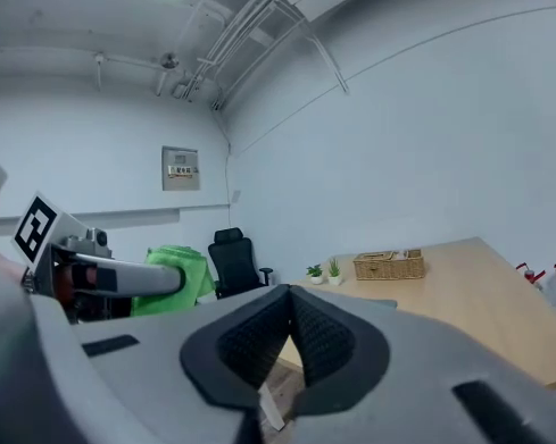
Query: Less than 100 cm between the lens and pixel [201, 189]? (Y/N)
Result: N
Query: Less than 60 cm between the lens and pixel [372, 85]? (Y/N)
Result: N
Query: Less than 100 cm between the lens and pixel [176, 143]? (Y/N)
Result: N
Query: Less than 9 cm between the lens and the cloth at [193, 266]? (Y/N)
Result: N
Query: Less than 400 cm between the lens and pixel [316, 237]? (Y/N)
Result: Y
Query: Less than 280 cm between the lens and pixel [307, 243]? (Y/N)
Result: Y
